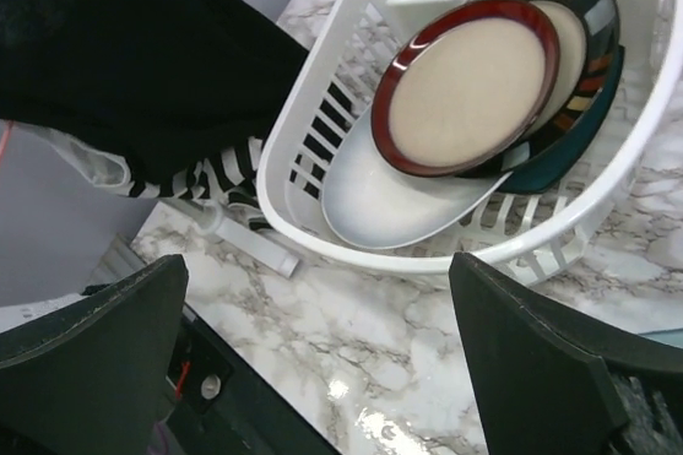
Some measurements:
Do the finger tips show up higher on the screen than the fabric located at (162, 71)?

No.

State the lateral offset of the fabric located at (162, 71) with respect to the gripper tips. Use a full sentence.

The arm's lateral step to align the jaws with the fabric located at (162, 71) is 0.169 m left.

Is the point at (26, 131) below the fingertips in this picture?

No.

